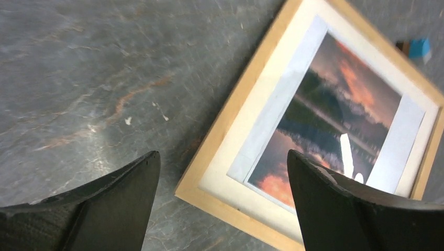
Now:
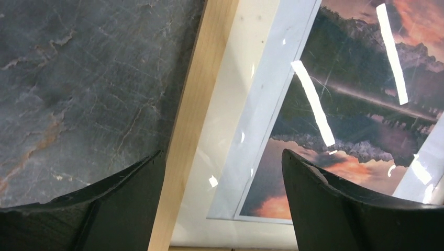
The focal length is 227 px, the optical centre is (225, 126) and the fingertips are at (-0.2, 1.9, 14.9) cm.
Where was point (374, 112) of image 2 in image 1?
[337, 135]
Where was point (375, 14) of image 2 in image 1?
[335, 79]
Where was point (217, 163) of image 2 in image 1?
[242, 133]
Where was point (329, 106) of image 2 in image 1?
[311, 121]
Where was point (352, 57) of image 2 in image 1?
[324, 97]
